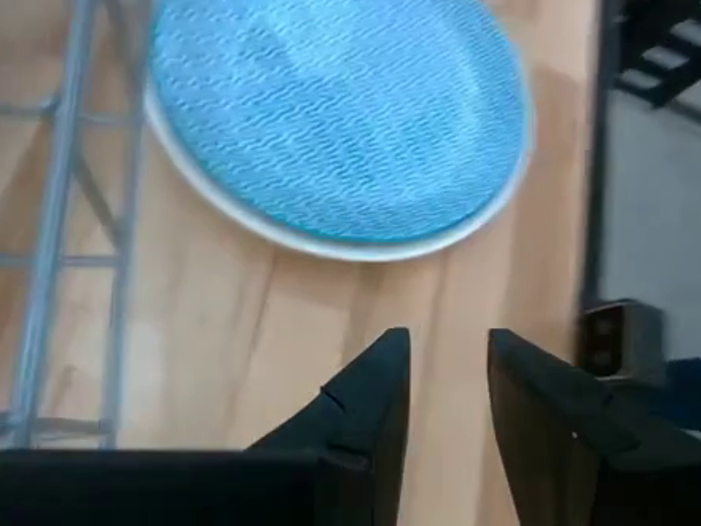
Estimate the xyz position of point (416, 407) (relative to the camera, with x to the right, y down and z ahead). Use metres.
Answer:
(0.036, 0.077, 0.272)

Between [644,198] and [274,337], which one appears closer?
[274,337]

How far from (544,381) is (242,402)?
20.2cm

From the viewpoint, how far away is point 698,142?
1476 mm

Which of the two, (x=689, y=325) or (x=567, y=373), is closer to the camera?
(x=567, y=373)

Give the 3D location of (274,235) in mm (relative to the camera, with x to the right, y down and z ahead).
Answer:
(-36, -14, 255)

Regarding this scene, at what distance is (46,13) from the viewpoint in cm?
29.0

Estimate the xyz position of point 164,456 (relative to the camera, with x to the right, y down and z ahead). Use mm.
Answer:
(-13, 13, 37)

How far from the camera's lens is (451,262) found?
11.94 inches

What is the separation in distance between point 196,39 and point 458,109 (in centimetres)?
15.4

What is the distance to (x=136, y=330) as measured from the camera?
0.253m

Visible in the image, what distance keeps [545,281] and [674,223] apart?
4.293 feet

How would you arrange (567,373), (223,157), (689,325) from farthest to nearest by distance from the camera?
(689,325)
(223,157)
(567,373)

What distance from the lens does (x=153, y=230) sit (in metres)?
0.269

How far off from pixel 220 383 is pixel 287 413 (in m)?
0.035

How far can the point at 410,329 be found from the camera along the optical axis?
0.285 meters

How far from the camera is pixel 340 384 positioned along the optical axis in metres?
0.078

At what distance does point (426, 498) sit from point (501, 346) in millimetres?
193

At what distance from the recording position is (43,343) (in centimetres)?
24.1

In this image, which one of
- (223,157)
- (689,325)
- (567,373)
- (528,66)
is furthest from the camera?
(689,325)

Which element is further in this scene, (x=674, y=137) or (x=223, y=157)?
(x=674, y=137)

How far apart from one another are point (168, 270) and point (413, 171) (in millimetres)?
141

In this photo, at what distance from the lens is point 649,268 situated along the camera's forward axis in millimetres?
1290
